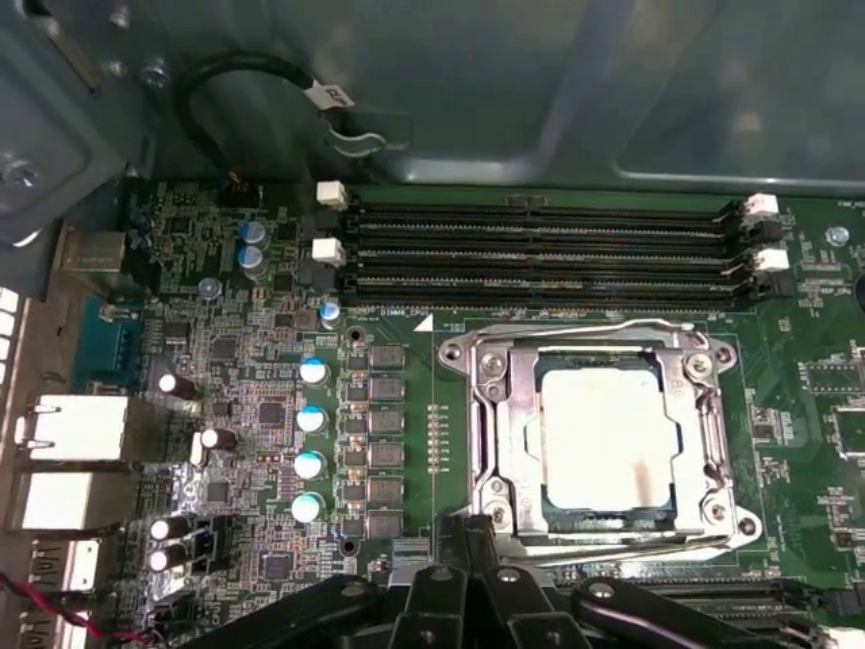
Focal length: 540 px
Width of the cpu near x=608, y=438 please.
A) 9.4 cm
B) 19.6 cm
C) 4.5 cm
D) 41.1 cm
C) 4.5 cm
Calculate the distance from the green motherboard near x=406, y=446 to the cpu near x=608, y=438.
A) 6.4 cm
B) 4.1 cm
A) 6.4 cm
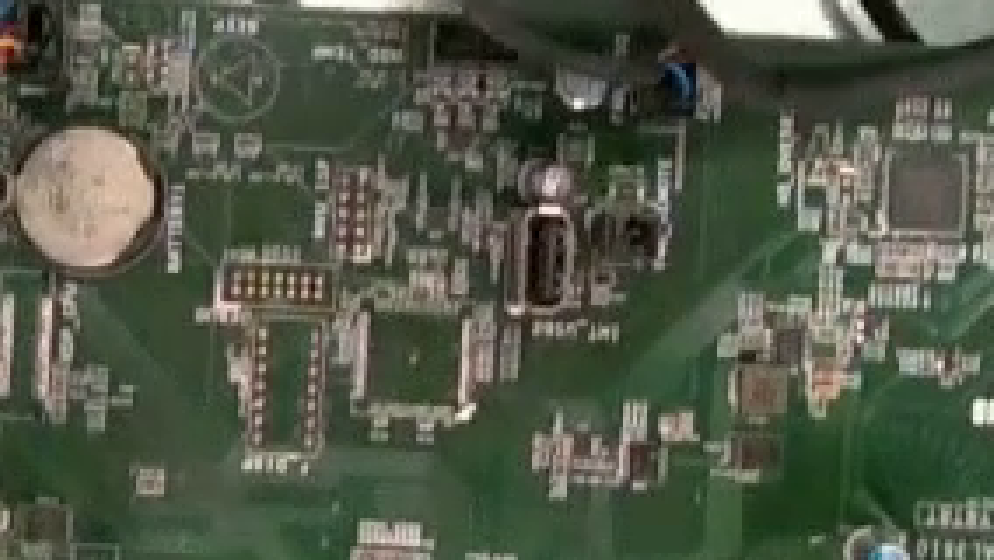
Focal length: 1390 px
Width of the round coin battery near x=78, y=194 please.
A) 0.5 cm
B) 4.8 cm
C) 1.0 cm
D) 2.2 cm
D) 2.2 cm
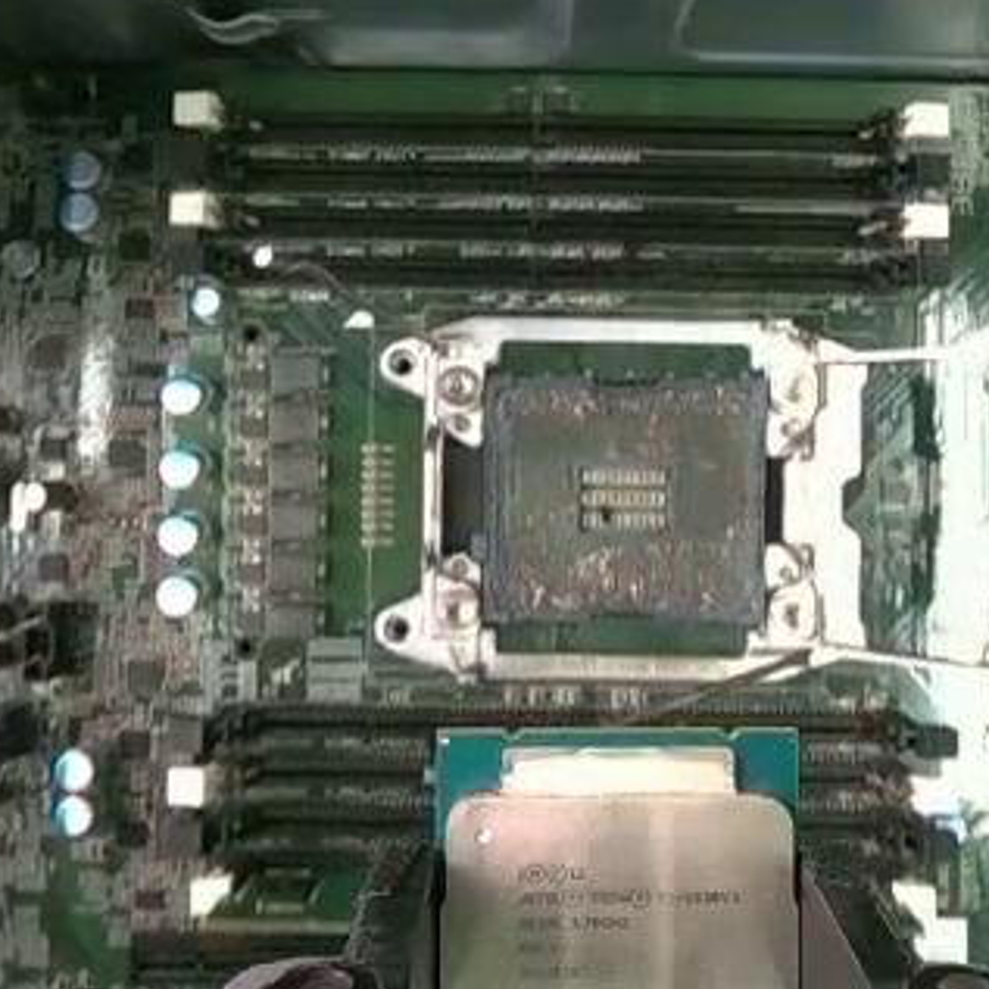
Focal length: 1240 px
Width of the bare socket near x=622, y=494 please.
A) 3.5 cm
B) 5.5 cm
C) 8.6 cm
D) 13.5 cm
C) 8.6 cm
